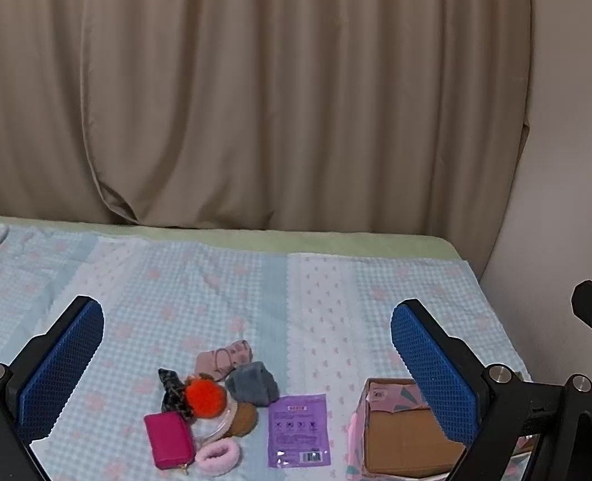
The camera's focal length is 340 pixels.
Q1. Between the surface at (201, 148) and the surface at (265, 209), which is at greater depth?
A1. That's the surface at (265, 209).

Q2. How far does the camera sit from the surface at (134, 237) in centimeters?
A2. It's about 100.8 cm away.

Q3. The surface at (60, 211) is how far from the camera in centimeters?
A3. Roughly 95.8 cm.

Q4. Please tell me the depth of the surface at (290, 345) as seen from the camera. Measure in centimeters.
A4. I'd say 73.0 cm.

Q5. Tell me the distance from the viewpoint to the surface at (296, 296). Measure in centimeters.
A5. The surface at (296, 296) sits about 86.4 cm away.

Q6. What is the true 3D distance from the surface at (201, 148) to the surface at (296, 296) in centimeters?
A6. That's roughly 48.3 cm.

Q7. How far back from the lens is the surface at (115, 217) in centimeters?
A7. Around 97.8 cm.

